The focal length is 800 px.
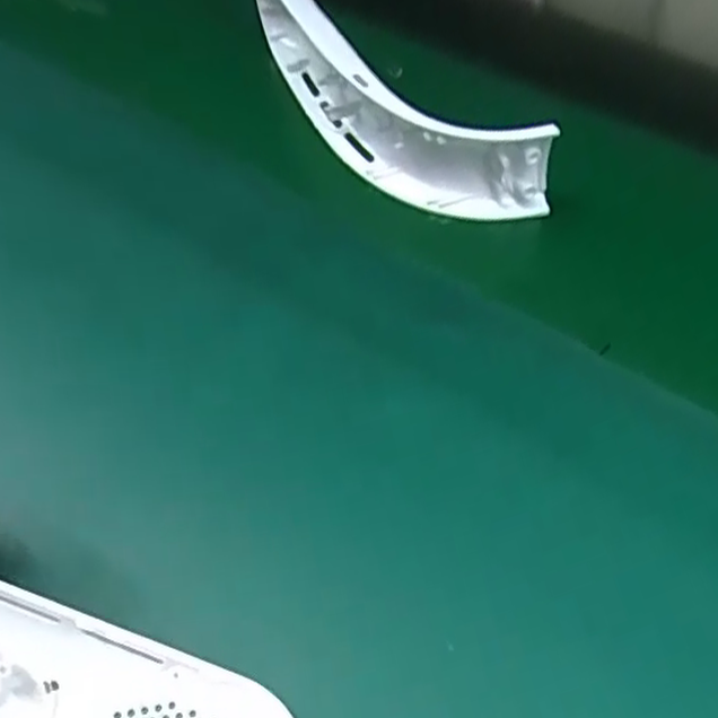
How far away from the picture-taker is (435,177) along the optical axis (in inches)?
13.83

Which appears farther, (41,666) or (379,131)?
(379,131)

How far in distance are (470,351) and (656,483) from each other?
3.07 inches

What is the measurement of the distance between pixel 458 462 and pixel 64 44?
1.523 ft

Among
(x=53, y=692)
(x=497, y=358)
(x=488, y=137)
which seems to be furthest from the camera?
(x=488, y=137)

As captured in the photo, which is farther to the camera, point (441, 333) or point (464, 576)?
point (441, 333)

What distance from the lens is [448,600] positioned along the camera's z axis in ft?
0.86

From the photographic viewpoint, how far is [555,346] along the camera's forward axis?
0.908 feet

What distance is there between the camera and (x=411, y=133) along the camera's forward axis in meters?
0.34

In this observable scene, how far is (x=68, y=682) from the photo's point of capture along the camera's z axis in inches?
8.33

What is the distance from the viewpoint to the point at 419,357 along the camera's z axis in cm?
28.5

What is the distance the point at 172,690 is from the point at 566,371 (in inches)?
6.23

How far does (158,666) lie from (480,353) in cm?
14.5

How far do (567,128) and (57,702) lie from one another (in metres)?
0.27

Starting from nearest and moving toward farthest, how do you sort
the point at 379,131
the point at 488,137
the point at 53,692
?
the point at 53,692, the point at 488,137, the point at 379,131

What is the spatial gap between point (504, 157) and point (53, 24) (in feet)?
1.26

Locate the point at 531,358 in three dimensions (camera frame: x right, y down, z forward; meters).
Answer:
(0.060, 0.000, 0.276)

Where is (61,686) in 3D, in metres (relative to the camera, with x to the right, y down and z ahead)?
(-0.078, 0.086, 0.211)

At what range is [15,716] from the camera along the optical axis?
20.5cm

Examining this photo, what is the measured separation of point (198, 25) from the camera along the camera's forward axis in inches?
24.55

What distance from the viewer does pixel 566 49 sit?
3.129ft

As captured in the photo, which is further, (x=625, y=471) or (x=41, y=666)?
(x=625, y=471)

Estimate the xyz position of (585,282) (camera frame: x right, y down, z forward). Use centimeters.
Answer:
(9.9, -3.3, 34.6)
